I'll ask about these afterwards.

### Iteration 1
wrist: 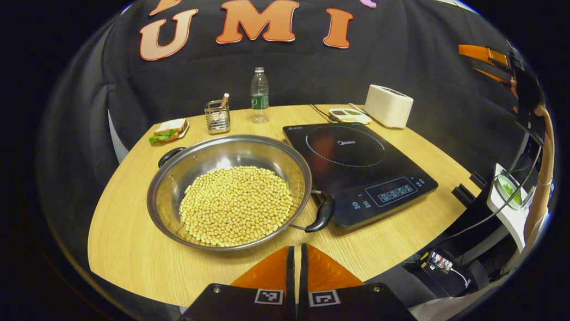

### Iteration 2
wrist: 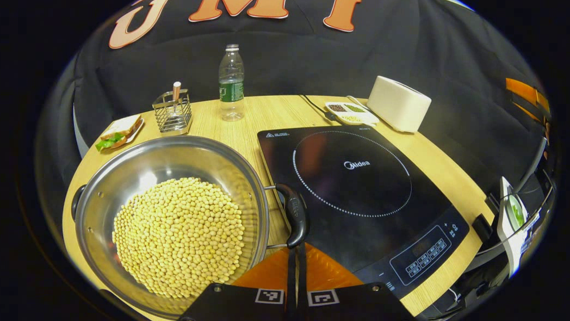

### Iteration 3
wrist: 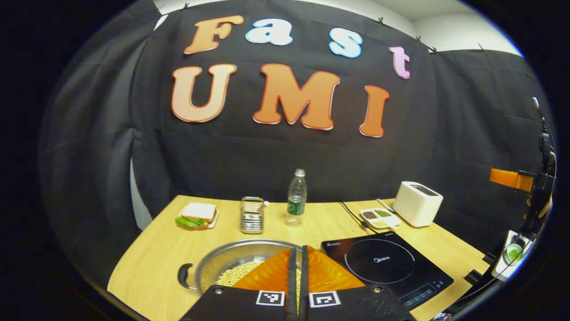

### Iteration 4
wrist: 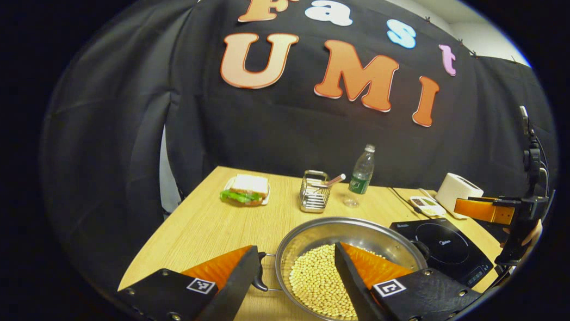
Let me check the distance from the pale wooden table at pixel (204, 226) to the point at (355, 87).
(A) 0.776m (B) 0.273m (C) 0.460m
(A) 0.776m
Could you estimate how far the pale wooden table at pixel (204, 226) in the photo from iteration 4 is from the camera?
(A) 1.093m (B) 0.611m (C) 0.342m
(C) 0.342m
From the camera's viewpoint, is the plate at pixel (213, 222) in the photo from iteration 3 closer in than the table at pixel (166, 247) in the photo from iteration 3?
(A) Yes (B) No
(B) No
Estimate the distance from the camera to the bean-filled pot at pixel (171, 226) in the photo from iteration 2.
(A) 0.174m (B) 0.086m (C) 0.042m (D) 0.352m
(A) 0.174m
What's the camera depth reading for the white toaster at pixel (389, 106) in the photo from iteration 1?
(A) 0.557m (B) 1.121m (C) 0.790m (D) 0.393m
(A) 0.557m
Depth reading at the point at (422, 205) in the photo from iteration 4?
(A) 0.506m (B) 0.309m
(A) 0.506m
